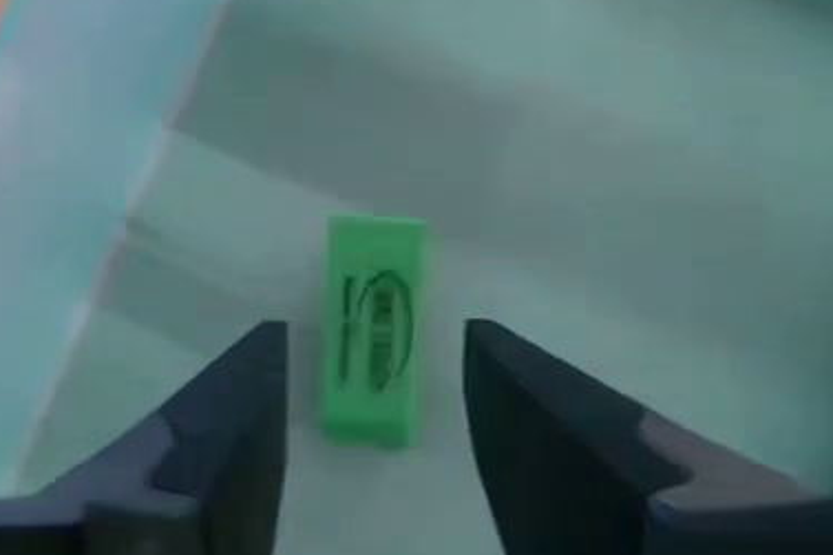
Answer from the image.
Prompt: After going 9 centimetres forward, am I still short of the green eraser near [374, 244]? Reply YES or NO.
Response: NO

